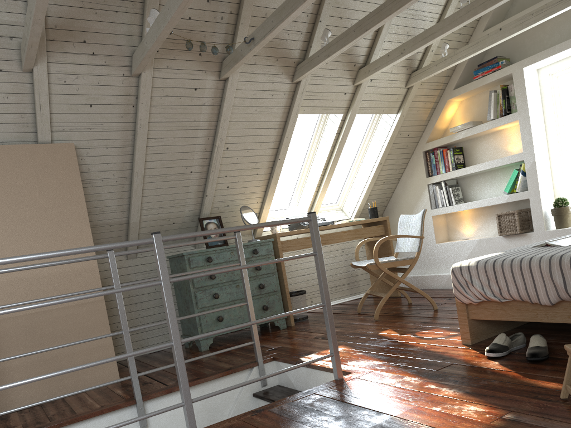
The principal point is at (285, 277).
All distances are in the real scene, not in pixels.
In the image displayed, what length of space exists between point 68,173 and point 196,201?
1.14 metres

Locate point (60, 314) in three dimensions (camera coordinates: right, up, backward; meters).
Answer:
(-1.37, -0.23, -3.00)

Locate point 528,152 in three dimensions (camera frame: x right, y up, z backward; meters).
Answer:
(1.99, 1.02, -4.02)

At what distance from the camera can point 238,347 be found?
3003 mm

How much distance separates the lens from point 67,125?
3039 mm

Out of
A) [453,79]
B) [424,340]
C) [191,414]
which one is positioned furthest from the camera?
[453,79]

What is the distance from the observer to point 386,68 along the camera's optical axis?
368 cm

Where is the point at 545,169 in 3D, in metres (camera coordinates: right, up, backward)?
(2.15, 0.90, -4.06)

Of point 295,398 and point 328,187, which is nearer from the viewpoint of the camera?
point 295,398

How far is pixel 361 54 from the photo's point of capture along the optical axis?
3796 mm

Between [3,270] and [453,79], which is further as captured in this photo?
[453,79]

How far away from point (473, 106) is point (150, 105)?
3.01 meters

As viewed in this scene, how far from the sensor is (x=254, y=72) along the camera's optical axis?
3.44 m

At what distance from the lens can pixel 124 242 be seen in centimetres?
187

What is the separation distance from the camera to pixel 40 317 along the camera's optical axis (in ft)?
9.64

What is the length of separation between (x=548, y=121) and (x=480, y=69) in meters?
0.73

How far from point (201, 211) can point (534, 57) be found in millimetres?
2913

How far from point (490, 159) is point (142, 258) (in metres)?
3.26

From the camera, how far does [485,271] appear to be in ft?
7.88

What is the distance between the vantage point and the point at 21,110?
284cm

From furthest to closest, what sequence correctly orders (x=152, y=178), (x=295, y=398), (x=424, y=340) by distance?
(x=152, y=178) → (x=424, y=340) → (x=295, y=398)

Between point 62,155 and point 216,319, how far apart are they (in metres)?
1.57

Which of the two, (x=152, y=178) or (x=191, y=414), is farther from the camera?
(x=152, y=178)
